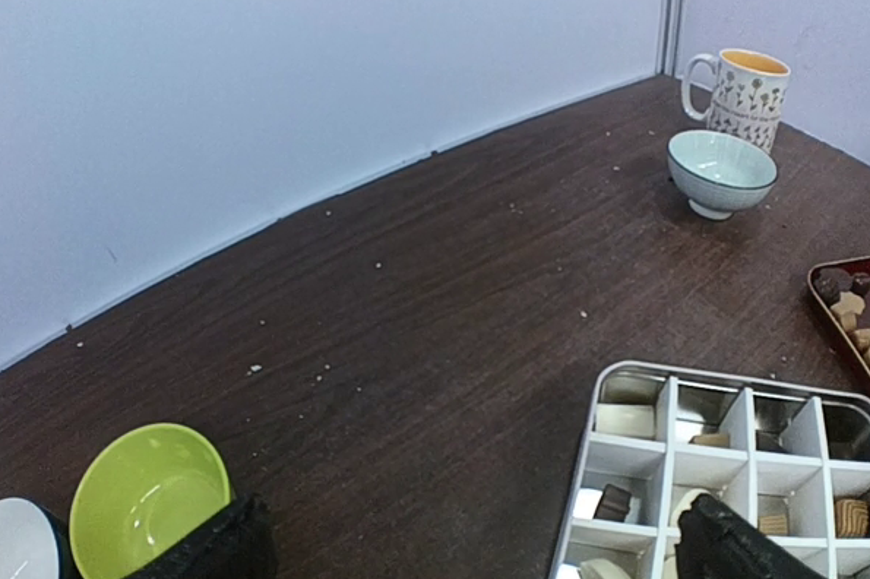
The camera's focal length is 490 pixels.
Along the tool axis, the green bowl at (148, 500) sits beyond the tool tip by 97 mm.
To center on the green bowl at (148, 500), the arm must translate left.
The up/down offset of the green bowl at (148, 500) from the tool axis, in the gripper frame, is 146 mm down.
